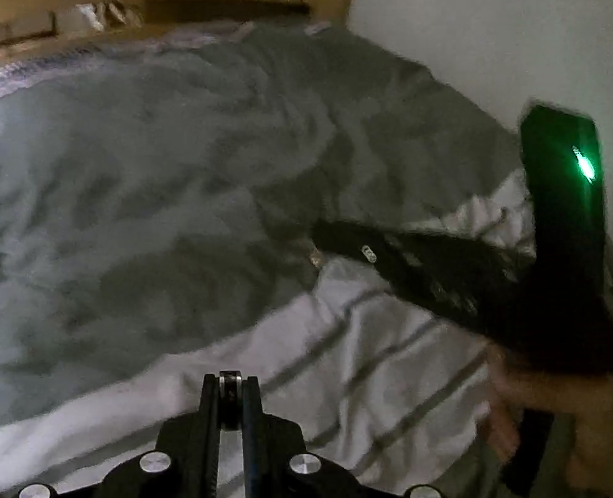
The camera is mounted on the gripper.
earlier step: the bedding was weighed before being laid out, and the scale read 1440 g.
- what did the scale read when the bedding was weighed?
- the scale read 1440 g.
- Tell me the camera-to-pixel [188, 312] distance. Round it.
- 28 centimeters.
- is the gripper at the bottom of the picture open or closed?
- the gripper looks closed, with its two fingers together.
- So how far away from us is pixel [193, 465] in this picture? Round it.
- 7 centimeters.
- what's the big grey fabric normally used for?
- covering a bed
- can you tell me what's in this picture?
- a hand holds a black device with a glowing green light over grey and white striped bedding, with a black gripper at the bottom edge.
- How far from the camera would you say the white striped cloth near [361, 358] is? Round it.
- 28 centimeters.
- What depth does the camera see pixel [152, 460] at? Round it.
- 7 centimeters.
